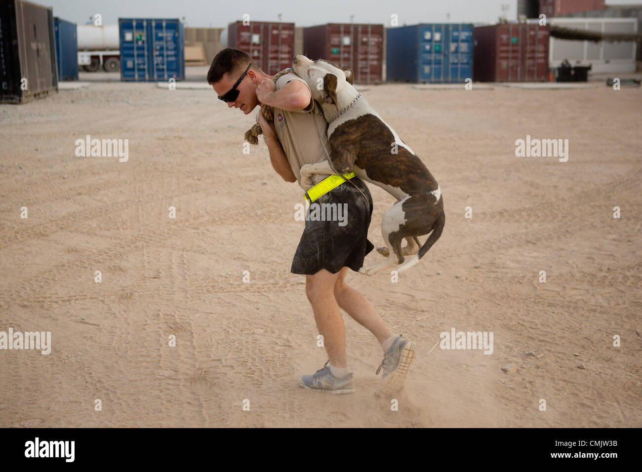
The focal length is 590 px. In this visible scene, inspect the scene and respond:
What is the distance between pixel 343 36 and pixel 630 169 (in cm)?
1974

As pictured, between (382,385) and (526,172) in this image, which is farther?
(526,172)

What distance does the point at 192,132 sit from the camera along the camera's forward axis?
11992 millimetres

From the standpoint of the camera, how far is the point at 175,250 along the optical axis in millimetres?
6094

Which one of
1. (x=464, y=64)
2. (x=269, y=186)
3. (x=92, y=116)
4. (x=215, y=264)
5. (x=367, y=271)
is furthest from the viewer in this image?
(x=464, y=64)

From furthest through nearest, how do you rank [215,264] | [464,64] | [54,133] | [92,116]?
[464,64] > [92,116] > [54,133] > [215,264]

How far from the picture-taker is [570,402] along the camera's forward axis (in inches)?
137

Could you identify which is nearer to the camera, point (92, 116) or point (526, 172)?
point (526, 172)

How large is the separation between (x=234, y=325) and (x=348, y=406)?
1414 mm

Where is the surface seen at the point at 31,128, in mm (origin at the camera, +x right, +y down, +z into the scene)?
(-5766, -2142, 11812)

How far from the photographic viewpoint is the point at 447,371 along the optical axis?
3.90 metres

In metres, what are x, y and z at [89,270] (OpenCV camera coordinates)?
(-2.18, 0.32, 5.57)

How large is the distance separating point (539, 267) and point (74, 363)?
13.8 ft

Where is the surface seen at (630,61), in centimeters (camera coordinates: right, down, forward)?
(1696, -954, 3247)

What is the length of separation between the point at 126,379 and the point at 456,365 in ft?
7.02

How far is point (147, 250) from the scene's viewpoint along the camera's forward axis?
19.9 feet

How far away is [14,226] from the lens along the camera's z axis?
6590mm

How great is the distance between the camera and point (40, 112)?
14250mm

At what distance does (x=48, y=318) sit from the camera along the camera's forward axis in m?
4.56

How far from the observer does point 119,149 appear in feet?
33.6

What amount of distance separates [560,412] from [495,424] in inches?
16.4

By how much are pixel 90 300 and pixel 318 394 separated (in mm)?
2401

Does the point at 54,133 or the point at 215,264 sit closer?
the point at 215,264
